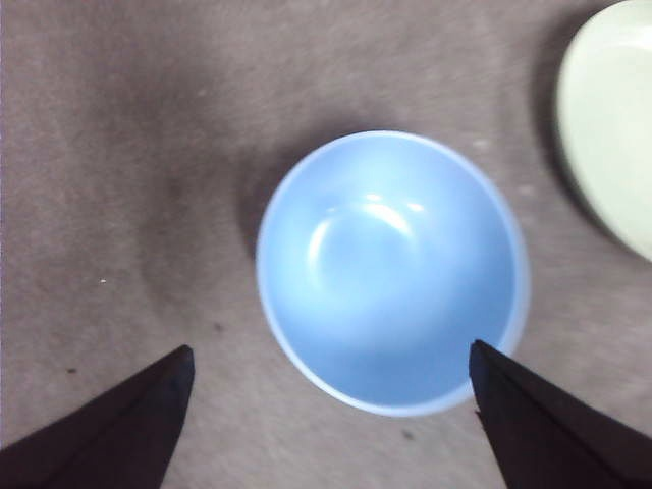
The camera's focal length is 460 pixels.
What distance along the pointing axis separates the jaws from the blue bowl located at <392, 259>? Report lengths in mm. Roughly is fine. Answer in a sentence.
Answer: Moving straight along its axis, the tool tip reaches the level of the blue bowl located at <392, 259> after 148 millimeters.
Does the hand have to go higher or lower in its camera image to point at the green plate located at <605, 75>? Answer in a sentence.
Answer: In the camera picture, the jaws need to travel toward the green plate located at <605, 75> by going up.
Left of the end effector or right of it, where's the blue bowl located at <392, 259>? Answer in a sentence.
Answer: With respect to the fingers, the blue bowl located at <392, 259> is located on the right.
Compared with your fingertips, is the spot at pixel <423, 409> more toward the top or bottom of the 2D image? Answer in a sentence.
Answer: The spot at pixel <423, 409> is closer to the bottom edge than the fingertips.
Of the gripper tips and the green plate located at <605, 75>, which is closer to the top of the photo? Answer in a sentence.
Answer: The green plate located at <605, 75> is closer to the top edge than the gripper tips.
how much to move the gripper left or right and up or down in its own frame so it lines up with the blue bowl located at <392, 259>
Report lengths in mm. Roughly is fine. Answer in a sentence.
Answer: Move the gripper 34 millimeters to the right and 32 millimeters down.
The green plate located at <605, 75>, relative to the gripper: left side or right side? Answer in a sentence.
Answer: Relative to the end effector, the green plate located at <605, 75> falls on the right.
